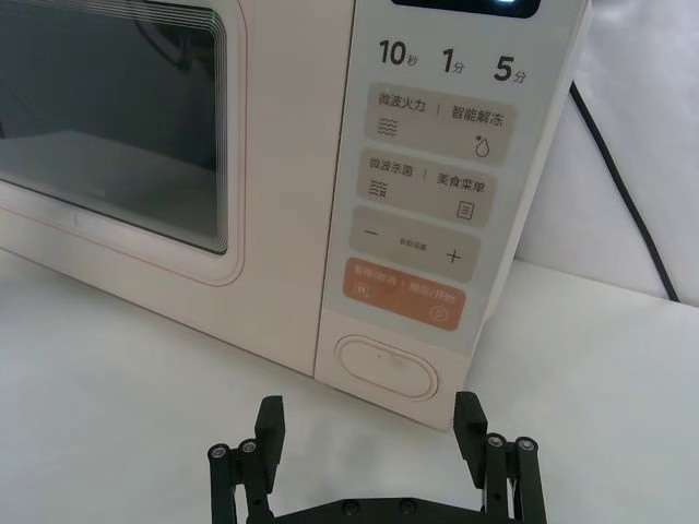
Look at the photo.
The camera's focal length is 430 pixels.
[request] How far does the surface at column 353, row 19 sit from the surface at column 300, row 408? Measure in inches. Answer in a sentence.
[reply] The surface at column 300, row 408 and the surface at column 353, row 19 sit about 7.9 inches from each other.
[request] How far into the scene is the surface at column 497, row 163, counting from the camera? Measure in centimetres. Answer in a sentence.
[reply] The surface at column 497, row 163 lies at roughly 16.5 centimetres from the camera.
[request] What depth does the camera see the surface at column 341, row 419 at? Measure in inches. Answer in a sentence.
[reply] Along the camera's viewing axis, the surface at column 341, row 419 is 9.7 inches out.
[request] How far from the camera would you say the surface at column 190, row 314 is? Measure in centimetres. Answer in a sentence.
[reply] In camera coordinates, the surface at column 190, row 314 has a depth of 28.0 centimetres.
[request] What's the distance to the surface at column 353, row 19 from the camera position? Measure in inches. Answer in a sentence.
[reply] The distance from the camera to the surface at column 353, row 19 is 6.5 inches.
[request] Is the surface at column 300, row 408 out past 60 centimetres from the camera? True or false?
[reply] False
